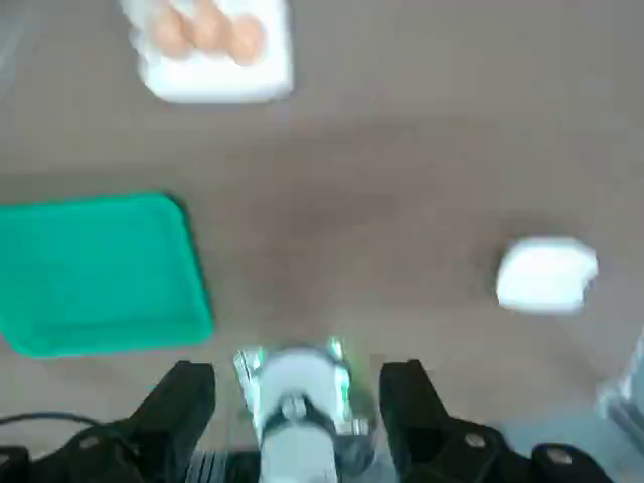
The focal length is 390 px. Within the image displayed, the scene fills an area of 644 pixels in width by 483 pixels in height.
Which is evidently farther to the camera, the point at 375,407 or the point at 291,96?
the point at 375,407

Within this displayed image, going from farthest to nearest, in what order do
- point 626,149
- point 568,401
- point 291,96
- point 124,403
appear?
point 568,401 > point 124,403 > point 626,149 > point 291,96

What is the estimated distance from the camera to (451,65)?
1.604ft

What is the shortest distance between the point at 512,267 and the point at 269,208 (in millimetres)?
385

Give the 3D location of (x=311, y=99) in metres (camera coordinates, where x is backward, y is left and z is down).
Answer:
(-0.500, 0.018, -0.189)

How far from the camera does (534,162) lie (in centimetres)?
55.3

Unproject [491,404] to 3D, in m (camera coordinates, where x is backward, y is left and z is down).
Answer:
(-0.789, -0.340, 0.323)

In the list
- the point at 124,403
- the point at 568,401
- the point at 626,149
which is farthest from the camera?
the point at 568,401

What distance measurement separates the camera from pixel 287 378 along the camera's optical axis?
643mm

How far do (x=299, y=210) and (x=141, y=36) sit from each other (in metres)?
0.29

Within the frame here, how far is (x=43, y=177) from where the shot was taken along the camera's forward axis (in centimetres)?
53.0

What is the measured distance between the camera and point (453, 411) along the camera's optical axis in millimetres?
795

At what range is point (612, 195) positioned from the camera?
0.58m

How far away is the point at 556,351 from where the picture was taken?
728 millimetres

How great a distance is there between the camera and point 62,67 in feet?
1.54

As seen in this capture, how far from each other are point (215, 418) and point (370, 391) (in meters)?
0.31

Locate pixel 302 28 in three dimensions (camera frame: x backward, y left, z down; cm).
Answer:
(-46.3, 2.7, -26.0)

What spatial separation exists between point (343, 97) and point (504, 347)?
535mm

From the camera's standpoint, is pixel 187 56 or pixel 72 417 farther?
pixel 72 417

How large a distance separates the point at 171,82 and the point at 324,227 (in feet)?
0.91

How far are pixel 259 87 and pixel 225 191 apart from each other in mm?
155

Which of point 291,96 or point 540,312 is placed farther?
point 540,312

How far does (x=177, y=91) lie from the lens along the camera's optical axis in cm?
46.1
